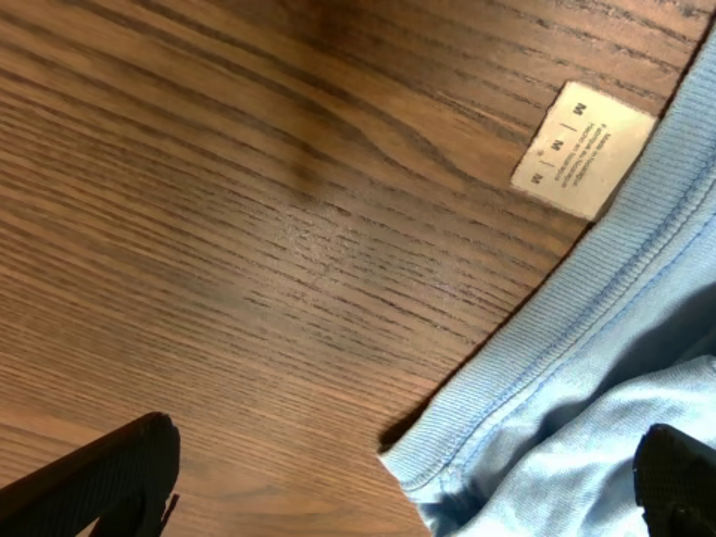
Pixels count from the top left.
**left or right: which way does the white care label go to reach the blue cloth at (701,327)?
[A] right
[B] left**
[A]

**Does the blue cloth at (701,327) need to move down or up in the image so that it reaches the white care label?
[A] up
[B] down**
[A]

